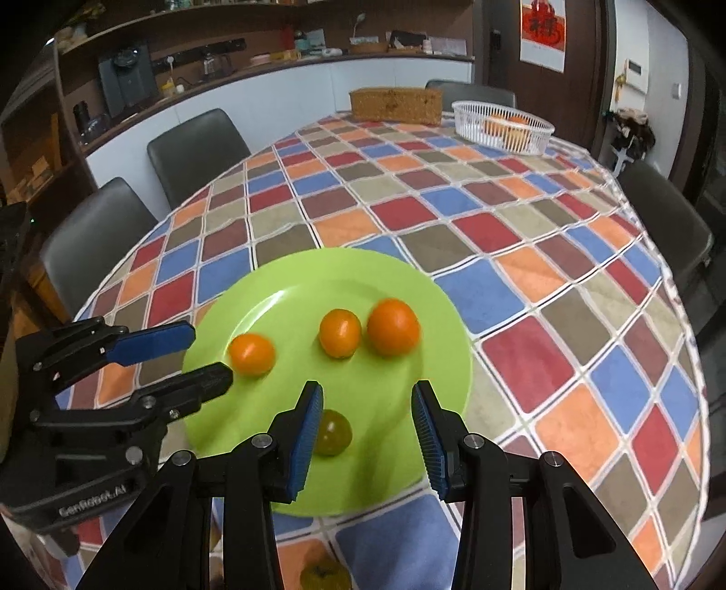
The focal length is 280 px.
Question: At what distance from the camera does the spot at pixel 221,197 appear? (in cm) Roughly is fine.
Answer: 42

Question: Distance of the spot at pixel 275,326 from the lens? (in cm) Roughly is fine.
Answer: 23

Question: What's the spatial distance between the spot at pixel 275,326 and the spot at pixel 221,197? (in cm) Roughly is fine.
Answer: 35

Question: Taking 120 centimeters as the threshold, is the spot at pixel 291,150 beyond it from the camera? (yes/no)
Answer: no

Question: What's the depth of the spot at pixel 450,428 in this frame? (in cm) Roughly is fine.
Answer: 9

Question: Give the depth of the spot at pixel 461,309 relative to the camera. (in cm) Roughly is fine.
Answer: 23

